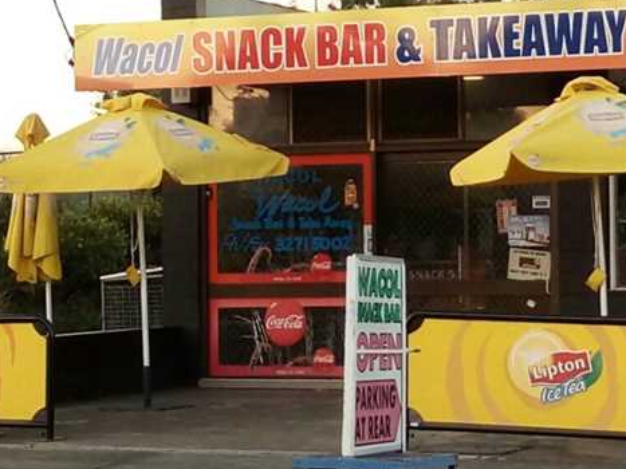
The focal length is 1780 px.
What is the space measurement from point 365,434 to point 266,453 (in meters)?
2.77

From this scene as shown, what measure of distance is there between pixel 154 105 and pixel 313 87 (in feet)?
8.95

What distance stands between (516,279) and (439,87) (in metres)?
2.06

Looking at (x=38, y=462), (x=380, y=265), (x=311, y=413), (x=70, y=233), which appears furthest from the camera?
(x=70, y=233)

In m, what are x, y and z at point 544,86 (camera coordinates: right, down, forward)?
(2.27, -1.45, 17.54)

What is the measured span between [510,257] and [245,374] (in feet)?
9.91

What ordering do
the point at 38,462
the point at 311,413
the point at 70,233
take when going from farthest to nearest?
the point at 70,233
the point at 311,413
the point at 38,462

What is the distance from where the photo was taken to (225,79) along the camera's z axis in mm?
17174

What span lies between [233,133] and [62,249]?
539 inches

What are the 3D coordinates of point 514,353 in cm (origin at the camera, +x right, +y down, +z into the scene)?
(146, 86, 1302)

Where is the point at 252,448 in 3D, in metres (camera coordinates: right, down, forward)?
(-0.46, 1.64, 13.68)

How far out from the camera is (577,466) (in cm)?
1238

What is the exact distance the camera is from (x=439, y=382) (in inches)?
520

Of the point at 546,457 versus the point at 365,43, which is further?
the point at 365,43

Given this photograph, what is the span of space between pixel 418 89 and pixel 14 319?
554 centimetres

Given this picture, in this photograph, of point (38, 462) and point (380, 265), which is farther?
point (38, 462)

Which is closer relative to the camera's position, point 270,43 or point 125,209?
point 270,43

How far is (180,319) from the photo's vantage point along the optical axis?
1869 cm

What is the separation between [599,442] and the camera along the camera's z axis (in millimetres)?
13637

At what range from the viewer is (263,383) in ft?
60.2

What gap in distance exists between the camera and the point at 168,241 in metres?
18.8

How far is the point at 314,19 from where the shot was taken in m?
17.0

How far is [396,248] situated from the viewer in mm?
18153
